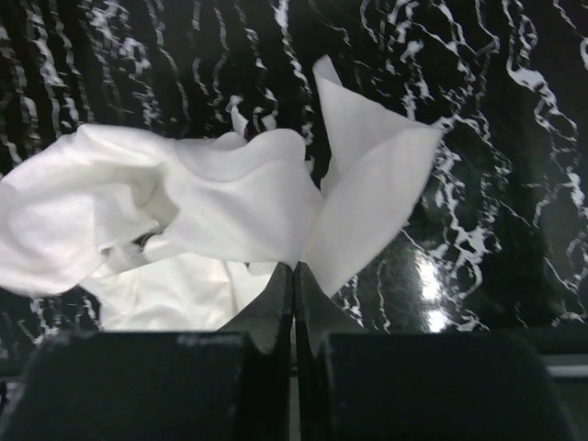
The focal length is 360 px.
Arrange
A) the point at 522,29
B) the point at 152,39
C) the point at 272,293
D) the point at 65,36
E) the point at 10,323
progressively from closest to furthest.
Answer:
the point at 272,293 < the point at 522,29 < the point at 152,39 < the point at 65,36 < the point at 10,323

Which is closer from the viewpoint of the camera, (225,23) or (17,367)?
(225,23)

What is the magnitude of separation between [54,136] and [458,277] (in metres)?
0.53

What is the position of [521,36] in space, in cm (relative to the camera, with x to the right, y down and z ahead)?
(19.5, -16.4, 30.9)

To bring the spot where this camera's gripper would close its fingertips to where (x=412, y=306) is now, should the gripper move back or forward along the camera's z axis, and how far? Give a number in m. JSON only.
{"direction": "forward", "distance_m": 0.231}

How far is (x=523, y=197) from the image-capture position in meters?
0.33

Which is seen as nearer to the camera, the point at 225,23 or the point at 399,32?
the point at 399,32

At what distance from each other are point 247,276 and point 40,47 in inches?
15.75

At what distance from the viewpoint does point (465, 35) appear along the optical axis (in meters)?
0.32

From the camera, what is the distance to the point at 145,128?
0.44m

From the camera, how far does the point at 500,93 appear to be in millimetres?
322

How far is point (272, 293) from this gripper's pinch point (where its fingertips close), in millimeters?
41

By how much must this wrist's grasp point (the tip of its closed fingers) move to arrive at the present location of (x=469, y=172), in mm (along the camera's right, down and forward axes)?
(165, -69, 192)

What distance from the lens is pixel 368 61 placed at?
34.9 centimetres

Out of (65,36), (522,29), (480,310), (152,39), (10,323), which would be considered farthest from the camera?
(10,323)

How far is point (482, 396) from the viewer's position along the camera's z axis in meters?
0.03

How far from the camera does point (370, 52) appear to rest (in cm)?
34.7

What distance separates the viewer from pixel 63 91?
46.3cm

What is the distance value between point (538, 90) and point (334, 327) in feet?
1.11

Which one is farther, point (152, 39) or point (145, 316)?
point (145, 316)

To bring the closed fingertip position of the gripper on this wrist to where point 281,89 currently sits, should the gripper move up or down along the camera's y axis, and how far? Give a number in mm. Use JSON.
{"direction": "up", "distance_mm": 162}

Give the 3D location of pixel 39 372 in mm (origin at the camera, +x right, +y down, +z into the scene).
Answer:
(-24, 14, 32)

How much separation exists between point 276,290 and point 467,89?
0.31 meters

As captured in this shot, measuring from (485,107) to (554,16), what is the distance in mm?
85

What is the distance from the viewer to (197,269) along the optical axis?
440 millimetres

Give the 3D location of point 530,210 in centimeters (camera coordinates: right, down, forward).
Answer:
(21.7, -1.3, 33.2)

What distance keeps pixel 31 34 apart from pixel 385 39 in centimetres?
45.0
